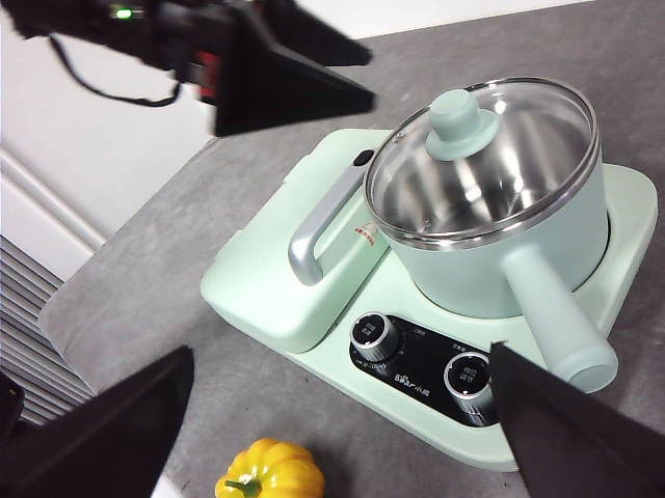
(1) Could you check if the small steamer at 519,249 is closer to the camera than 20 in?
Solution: Yes.
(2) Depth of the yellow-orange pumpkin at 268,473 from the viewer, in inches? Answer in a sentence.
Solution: The yellow-orange pumpkin at 268,473 lies at roughly 13.3 in from the camera.
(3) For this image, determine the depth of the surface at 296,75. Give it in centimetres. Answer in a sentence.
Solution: The z-distance from the camera to the surface at 296,75 is 26.0 cm.
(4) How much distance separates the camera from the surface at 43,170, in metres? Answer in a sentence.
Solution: The estimated depth of the surface at 43,170 from the camera is 1.084 m.
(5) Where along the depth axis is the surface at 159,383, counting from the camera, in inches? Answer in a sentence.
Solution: Relative to the camera, the surface at 159,383 sits at a depth of 4.0 in.
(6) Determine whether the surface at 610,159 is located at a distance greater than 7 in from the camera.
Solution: Yes.
